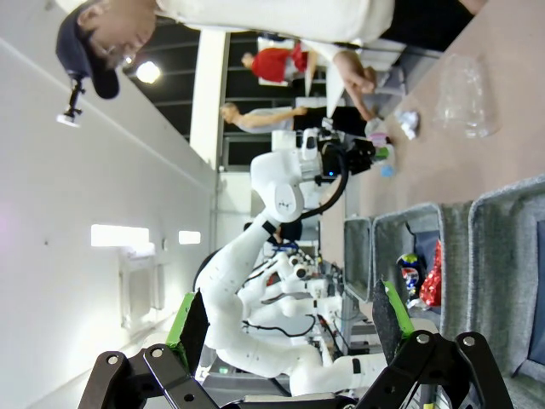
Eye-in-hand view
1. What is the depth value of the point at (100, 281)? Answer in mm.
approximately 2237mm
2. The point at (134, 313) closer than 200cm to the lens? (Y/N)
N
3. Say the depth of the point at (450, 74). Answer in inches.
approximately 17.5in
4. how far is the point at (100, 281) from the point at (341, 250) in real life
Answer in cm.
approximately 189.1cm
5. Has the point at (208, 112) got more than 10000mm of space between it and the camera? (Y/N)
N
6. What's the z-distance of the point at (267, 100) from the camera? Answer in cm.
approximately 628.0cm
